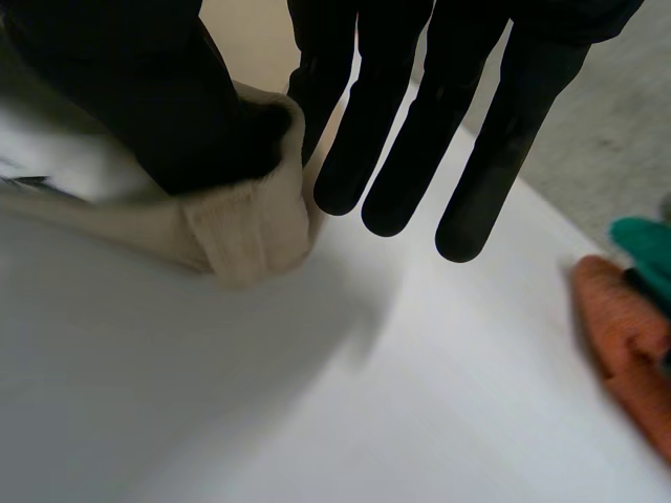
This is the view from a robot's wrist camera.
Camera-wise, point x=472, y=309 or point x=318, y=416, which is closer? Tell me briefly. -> Point x=318, y=416.
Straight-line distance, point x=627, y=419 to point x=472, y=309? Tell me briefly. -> Around 0.126m, point to point.
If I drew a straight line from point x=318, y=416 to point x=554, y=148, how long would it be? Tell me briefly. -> I'd say 0.601m.
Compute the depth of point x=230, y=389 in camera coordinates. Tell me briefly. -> Around 0.128m.
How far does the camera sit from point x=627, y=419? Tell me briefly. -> Roughly 0.251m.
